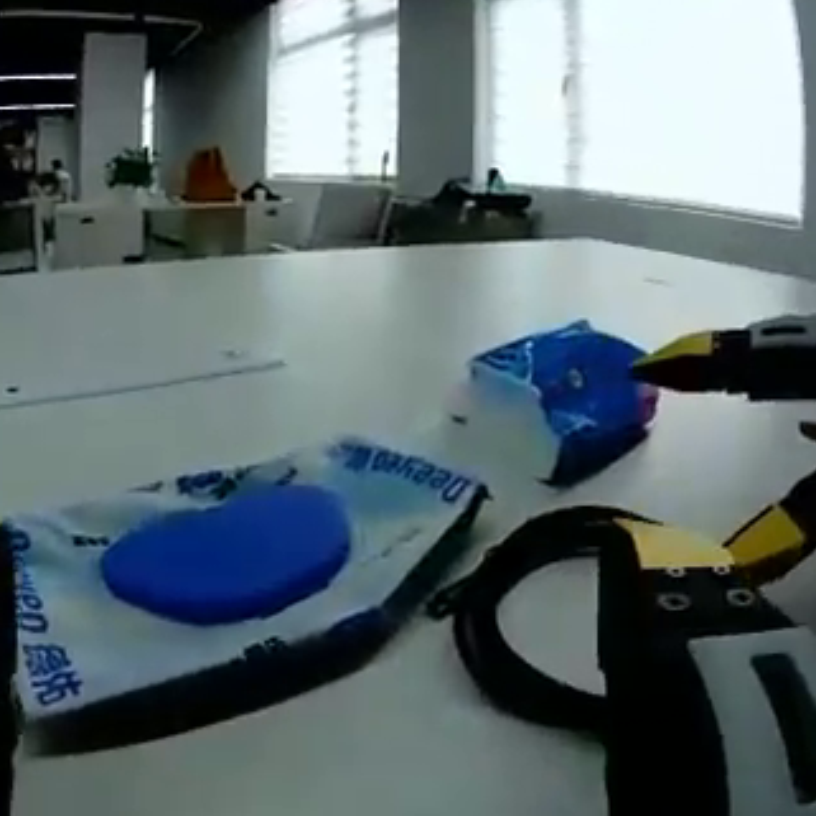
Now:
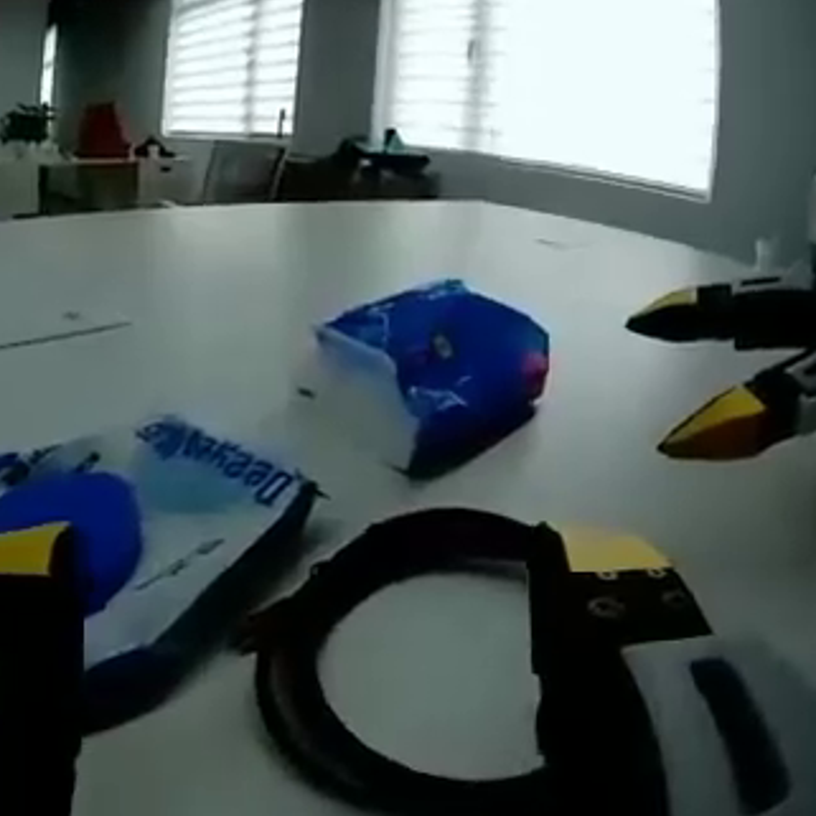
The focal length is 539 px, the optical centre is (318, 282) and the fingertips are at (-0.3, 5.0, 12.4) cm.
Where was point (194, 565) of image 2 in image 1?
[400, 549]
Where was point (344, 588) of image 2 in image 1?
[510, 568]
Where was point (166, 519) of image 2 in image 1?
[370, 516]
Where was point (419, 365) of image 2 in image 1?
[558, 393]
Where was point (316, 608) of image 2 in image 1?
[494, 580]
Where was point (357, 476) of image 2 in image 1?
[511, 484]
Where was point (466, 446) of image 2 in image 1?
[597, 459]
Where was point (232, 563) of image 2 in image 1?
[432, 546]
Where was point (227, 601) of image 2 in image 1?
[425, 577]
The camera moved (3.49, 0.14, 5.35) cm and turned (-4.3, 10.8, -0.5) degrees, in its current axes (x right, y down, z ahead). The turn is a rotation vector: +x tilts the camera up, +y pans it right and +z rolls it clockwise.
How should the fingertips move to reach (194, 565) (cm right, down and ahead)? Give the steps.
Match in image 1: (400, 549)
Lens distortion: too large to triangulate
Depth by eye ≈ 15.3 cm
Right of the camera ≈ -4.0 cm
Down from the camera ≈ 9.1 cm
Offset = (right, down, depth) − fingertips = (-4.0, 9.1, 15.3) − (-0.3, 5.0, 12.4) = (-3.7, 4.1, 2.9) cm
If I closed now, would that point be between the fingertips? no
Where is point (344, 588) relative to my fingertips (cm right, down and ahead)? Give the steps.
Match in image 1: (510, 568)
Lens distortion: too large to triangulate
Depth by eye ≈ 16.9 cm
Right of the camera ≈ 0.9 cm
Down from the camera ≈ 10.9 cm
Offset = (right, down, depth) − fingertips = (0.9, 10.9, 16.9) − (-0.3, 5.0, 12.4) = (1.2, 5.9, 4.5) cm
If I closed now, would that point be between the fingertips? no
